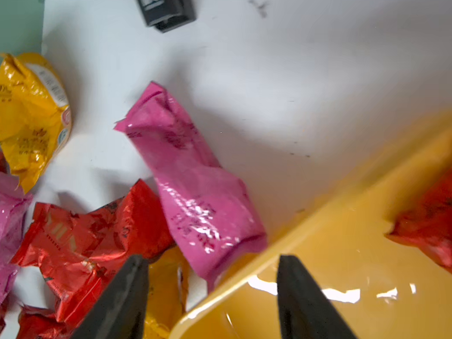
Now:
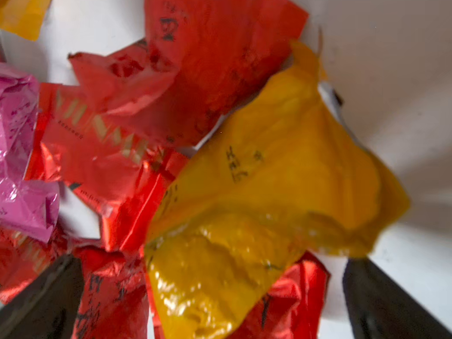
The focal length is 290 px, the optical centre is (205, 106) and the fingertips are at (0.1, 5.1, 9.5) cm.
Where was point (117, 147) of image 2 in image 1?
[80, 259]
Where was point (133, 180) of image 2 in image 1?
[85, 280]
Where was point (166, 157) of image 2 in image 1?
[107, 269]
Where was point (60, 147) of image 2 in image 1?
[44, 252]
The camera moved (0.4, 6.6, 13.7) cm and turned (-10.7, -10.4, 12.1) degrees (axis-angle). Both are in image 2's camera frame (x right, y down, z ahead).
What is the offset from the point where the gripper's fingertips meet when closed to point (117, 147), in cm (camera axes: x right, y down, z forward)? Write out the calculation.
Same point in image 1: (80, 259)
Lens distortion: small, but non-square pixels can throw off triangulation
Depth by eye ≈ 13.1 cm
Right of the camera ≈ -3.9 cm
Down from the camera ≈ 1.7 cm
Offset = (right, down, depth) - fingertips = (-3.9, 1.7, 13.1) - (0.1, 5.1, 9.5) = (-4.0, -3.4, 3.6) cm
Is that point where the fingertips would close? no
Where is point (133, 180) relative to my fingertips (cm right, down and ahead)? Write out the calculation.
Same point in image 1: (85, 280)
Lens distortion: small, but non-square pixels can throw off triangulation
Depth by eye ≈ 13.1 cm
Right of the camera ≈ -3.2 cm
Down from the camera ≈ 3.1 cm
Offset = (right, down, depth) - fingertips = (-3.2, 3.1, 13.1) - (0.1, 5.1, 9.5) = (-3.3, -2.0, 3.6) cm
Is that point where the fingertips would close? no
